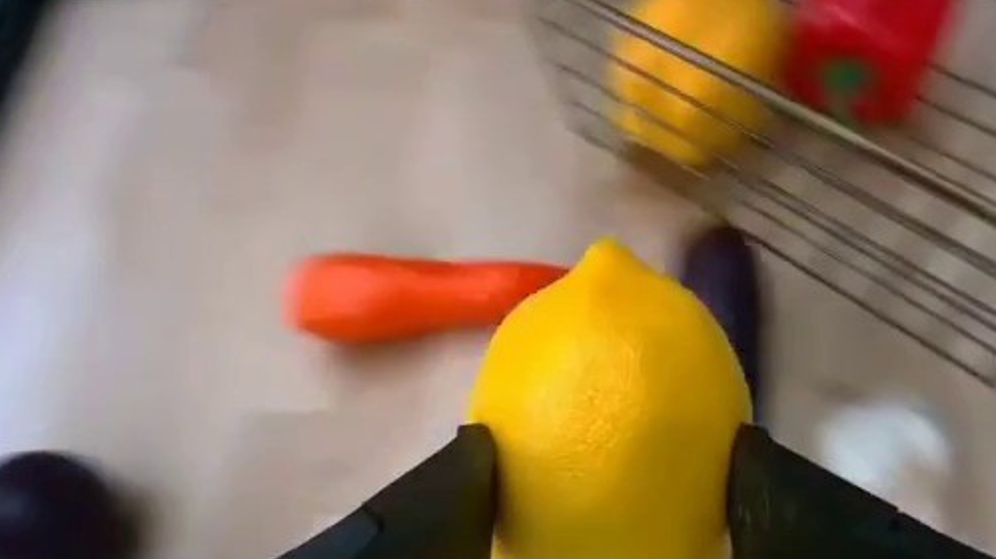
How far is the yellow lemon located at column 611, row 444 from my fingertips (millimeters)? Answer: Looks like 13 millimeters.
